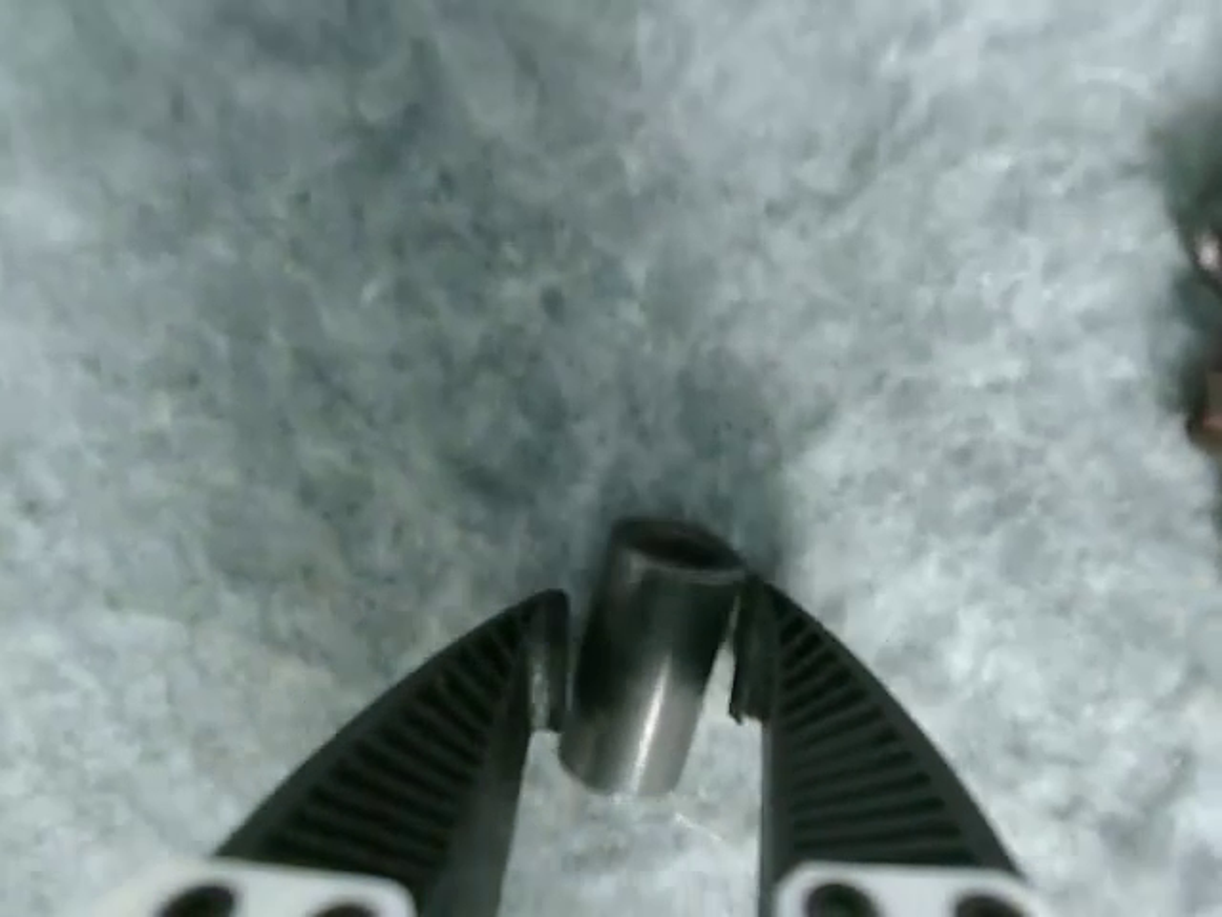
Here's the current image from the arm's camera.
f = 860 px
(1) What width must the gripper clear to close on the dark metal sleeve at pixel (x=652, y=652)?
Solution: 1.8 cm
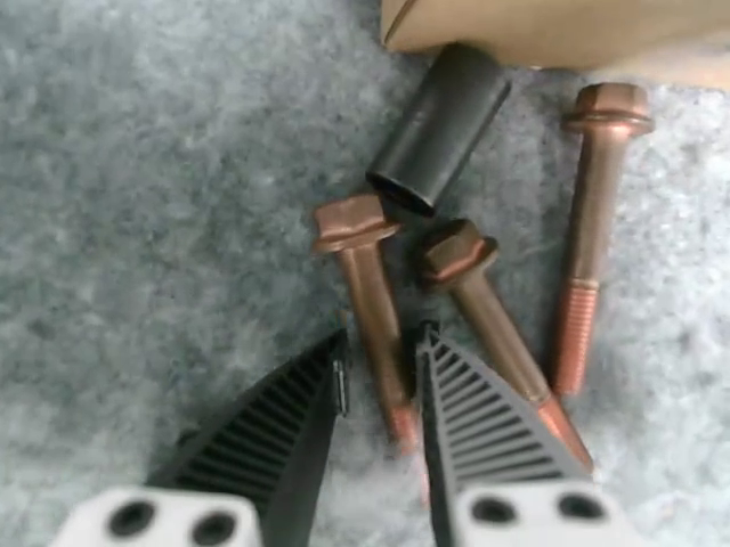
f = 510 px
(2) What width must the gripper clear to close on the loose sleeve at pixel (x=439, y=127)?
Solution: 1.7 cm
